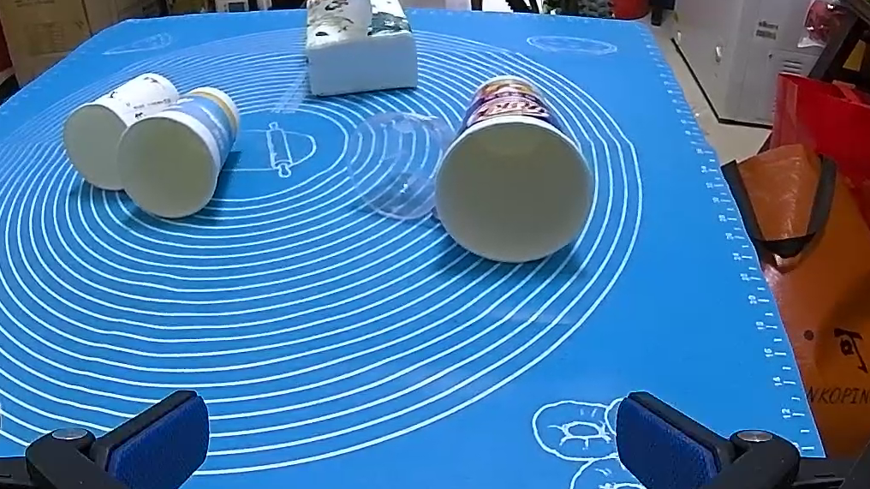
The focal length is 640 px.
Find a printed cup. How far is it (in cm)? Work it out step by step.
Location: (516, 187)
Opposite edges: (452, 142), (589, 211)
Size in the image = √((589 - 452)² + (211 - 142)²) = 153 px
Physical size ≈ 7.7 cm
Distance from the camera = focal length × physical size / size in the image = 640 × 7.7 / 153 = 32.2 cm
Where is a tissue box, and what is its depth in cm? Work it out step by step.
Location: (349, 56)
Opposite edges: (306, 48), (413, 37)
Size in the image = √((413 - 306)² + (48 - 37)²) = 108 px
Physical size ≈ 8.5 cm
Distance from the camera = focal length × physical size / size in the image = 640 × 8.5 / 108 = 50.4 cm
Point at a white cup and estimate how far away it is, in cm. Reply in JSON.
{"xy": [92, 129], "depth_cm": 37.9}
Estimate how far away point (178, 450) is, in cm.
11.1
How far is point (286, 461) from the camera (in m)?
0.242
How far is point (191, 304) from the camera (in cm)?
31.6
